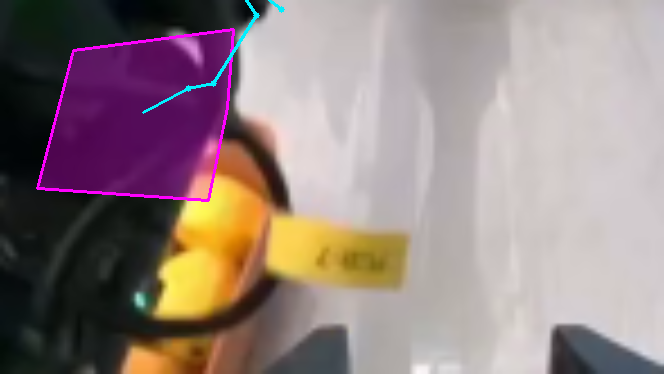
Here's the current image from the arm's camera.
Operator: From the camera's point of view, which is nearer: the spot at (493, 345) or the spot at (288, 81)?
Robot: the spot at (493, 345)
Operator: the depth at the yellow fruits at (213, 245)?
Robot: 45.1 cm
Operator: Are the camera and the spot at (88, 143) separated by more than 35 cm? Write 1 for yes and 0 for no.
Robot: 0
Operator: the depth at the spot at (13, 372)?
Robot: 18.5 cm
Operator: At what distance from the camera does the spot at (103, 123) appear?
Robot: 21.8 cm
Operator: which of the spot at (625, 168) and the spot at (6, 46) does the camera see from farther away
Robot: the spot at (625, 168)
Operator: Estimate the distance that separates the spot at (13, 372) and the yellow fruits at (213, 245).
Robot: 26.6 cm
